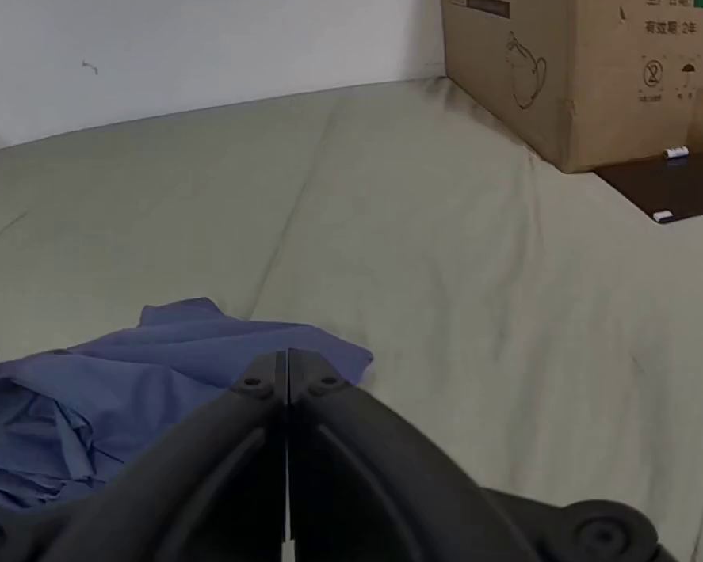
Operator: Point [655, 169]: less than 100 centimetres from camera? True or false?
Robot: True.
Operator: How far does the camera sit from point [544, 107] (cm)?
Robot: 62.6 centimetres.
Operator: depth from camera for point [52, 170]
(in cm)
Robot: 79.4 centimetres.
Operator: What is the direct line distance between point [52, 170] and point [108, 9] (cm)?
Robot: 44.9 centimetres.
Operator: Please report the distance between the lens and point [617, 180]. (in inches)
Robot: 22.6 inches.
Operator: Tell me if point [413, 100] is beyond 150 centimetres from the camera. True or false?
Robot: False.
